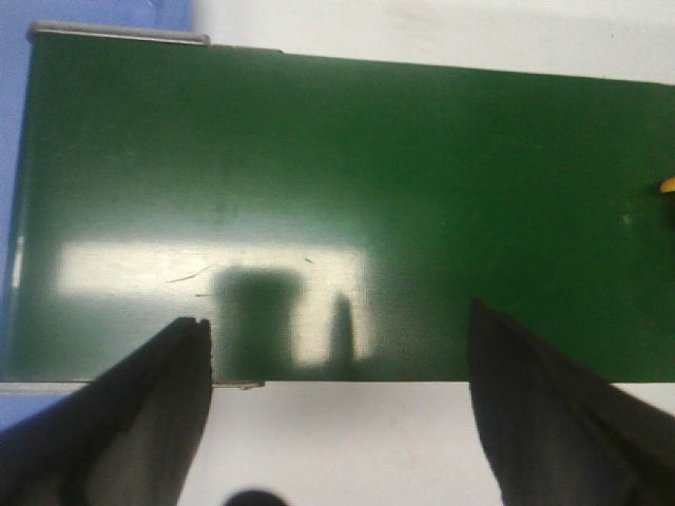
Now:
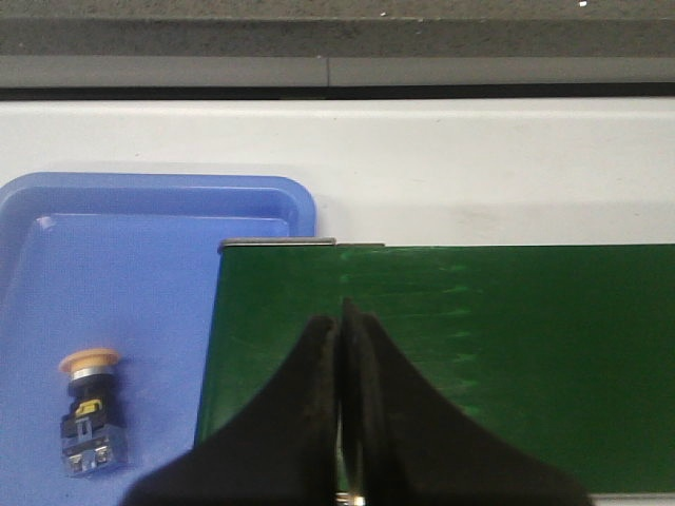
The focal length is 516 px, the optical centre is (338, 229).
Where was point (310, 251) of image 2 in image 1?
[169, 50]
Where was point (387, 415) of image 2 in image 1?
on the gripper
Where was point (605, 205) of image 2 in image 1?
[578, 19]
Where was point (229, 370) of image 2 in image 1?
[47, 214]
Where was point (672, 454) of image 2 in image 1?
[589, 335]
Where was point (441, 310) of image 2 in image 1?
[347, 150]
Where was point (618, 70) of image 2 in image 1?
out of view
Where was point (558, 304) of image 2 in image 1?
[496, 150]
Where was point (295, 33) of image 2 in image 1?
out of view
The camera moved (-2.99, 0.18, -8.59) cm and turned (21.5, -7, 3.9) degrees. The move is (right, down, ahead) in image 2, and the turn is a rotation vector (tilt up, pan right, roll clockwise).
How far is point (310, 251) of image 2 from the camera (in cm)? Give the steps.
Same point in image 1: (169, 50)
Lens distortion: small
With the camera's turn undone = (169, 50) rotated by (-21.5, 7, -3.9) degrees = (239, 261)
Parallax in x = 239 - 310 = -71 px
Pixels from centre = 239 - 338 = -99 px
Depth = (focal length * move right - pixels from centre * move ahead) / parallax = (516 * (-2.99) - (-99) * (-8.59)) / (-71) = (-1542.84 - 850.41) / (-71) = -2393.25 / (-71) = 33.7 cm
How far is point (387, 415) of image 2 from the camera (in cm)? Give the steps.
Same point in image 1: it moves with the camera, so can't triangulate
Depth ~ 7.3 cm
